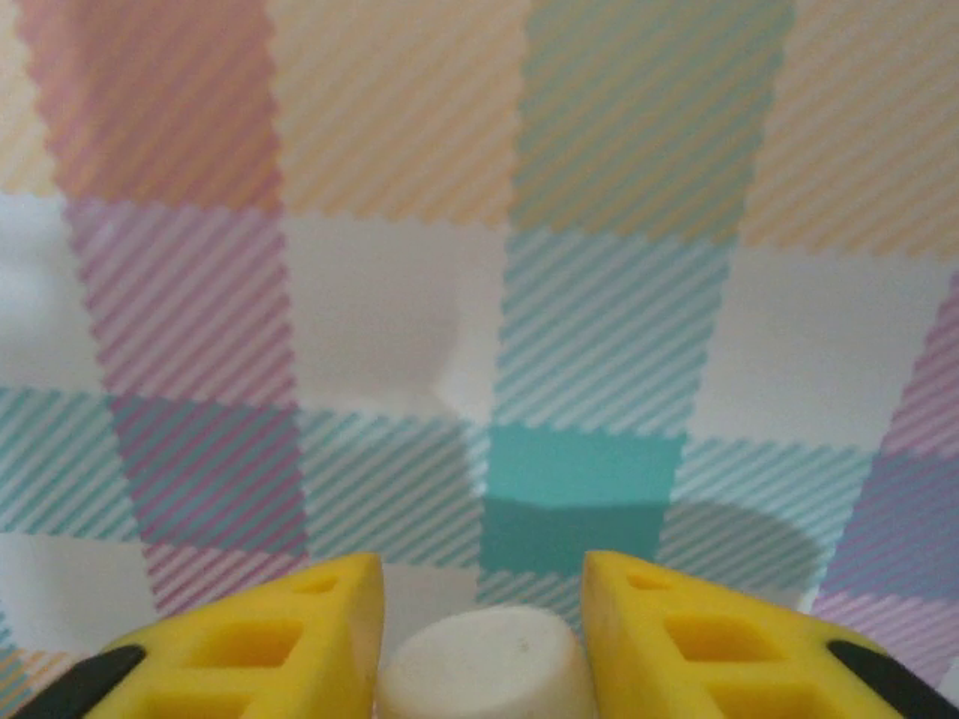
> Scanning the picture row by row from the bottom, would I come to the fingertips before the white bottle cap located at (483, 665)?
No.
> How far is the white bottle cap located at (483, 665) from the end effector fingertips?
Measured at the fingertips, my distance to the white bottle cap located at (483, 665) is 1.2 centimetres.
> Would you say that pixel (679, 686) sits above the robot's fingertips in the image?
No.
